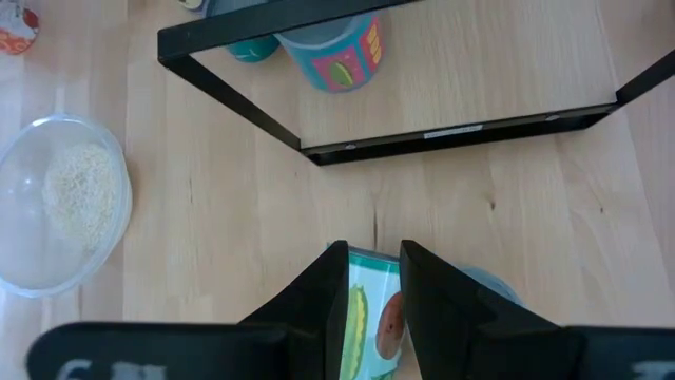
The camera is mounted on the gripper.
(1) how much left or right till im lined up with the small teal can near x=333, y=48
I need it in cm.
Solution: 1.4 cm left
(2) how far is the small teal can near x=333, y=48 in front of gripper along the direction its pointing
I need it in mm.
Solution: approximately 112 mm
